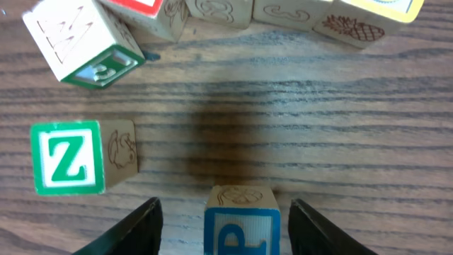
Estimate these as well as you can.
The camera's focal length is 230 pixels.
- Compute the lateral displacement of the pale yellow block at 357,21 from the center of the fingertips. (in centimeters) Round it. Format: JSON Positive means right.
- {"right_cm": 5}
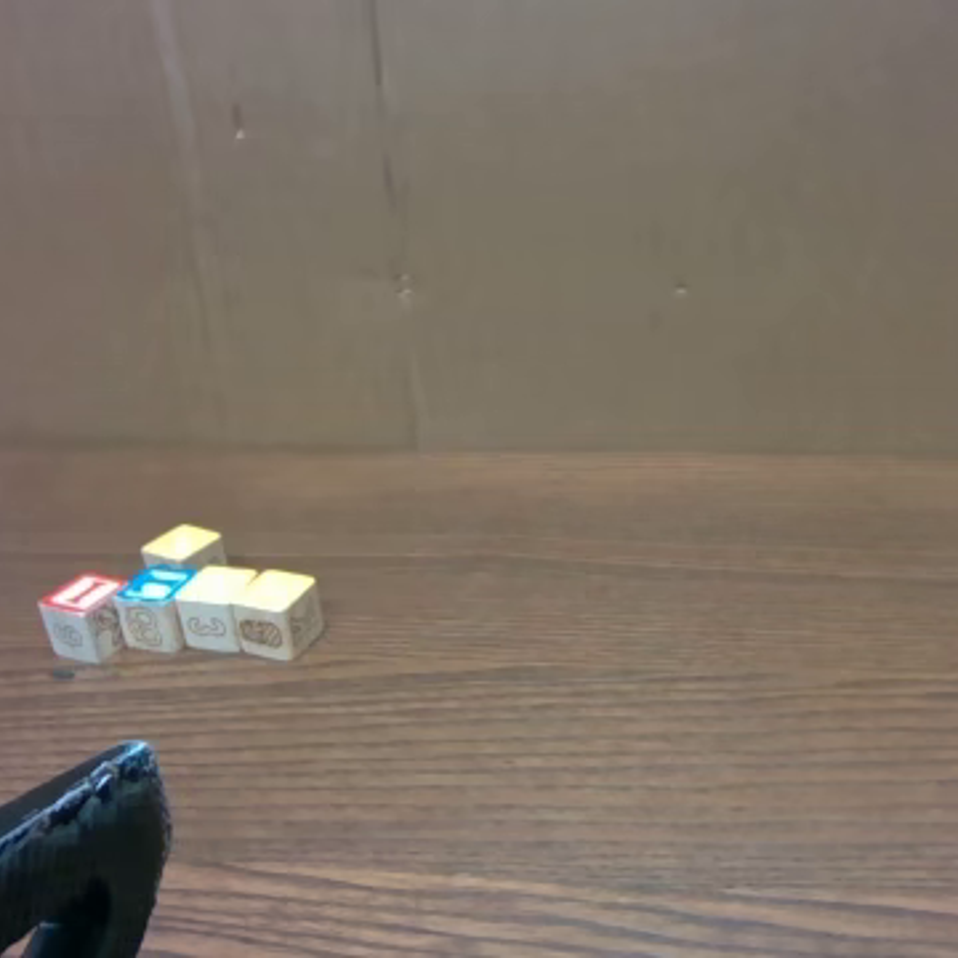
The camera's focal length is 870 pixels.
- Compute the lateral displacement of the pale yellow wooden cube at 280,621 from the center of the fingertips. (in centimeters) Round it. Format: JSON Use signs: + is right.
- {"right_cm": -14}
